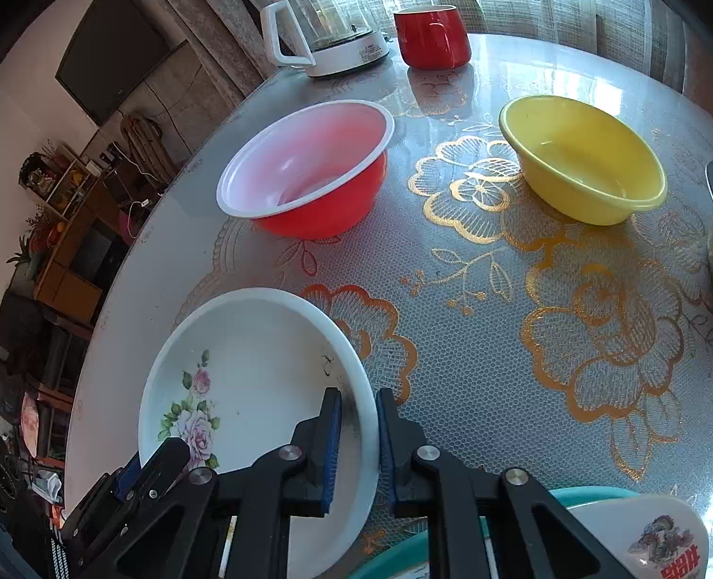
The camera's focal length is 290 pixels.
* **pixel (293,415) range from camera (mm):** 135
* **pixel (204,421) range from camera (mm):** 146
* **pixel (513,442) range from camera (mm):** 100
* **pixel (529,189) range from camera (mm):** 158
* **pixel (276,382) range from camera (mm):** 144
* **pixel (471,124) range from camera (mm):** 205
